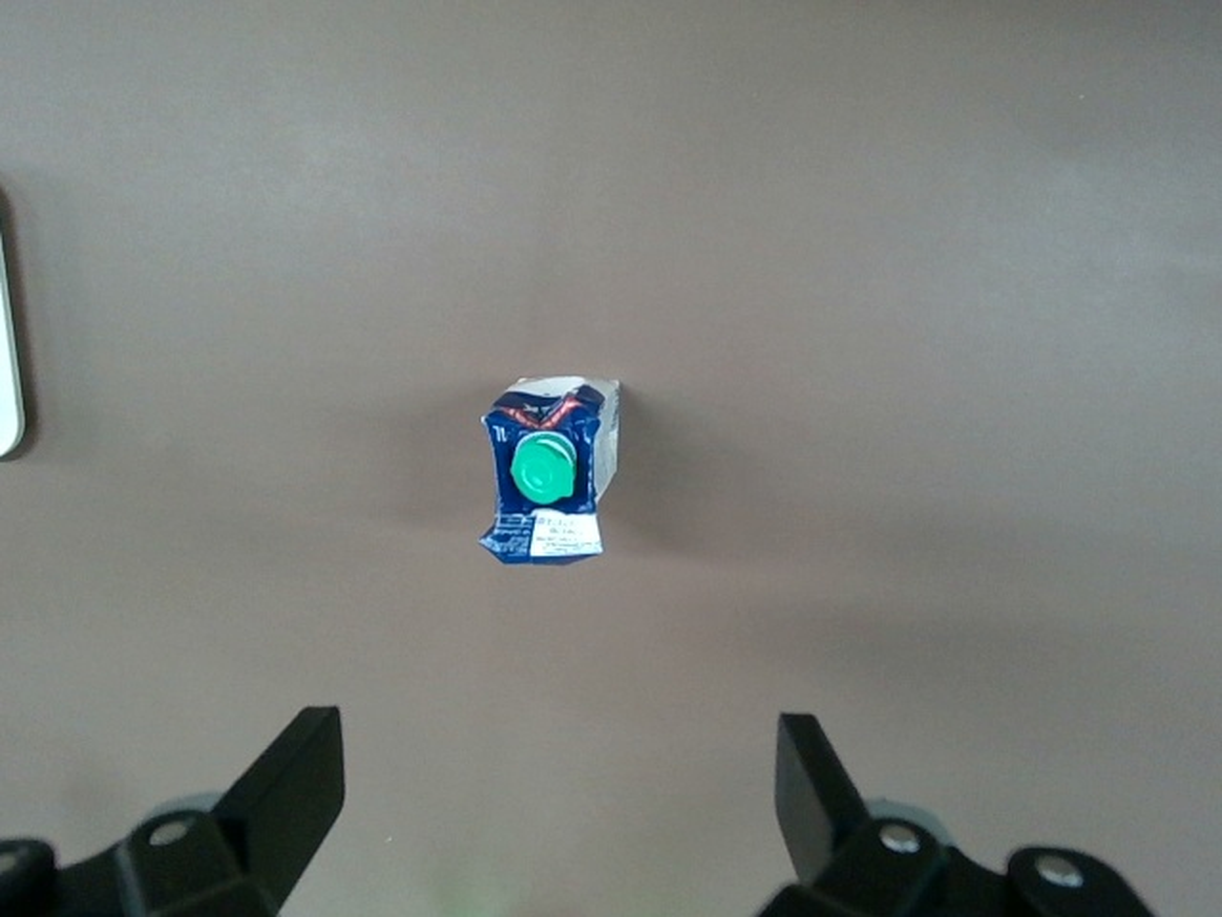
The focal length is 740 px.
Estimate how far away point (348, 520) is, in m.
0.576
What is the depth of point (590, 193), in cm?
52.1
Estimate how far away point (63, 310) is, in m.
0.553
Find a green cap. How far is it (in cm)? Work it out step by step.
Location: (545, 457)
Endpoints: (543, 432), (543, 503)
Size in pixels = 503 - 432 = 71 px
True size ~ 3.5 cm
Depth = focal length * true size / size in pixels = 740 * 3.5 / 71 = 36.5 cm
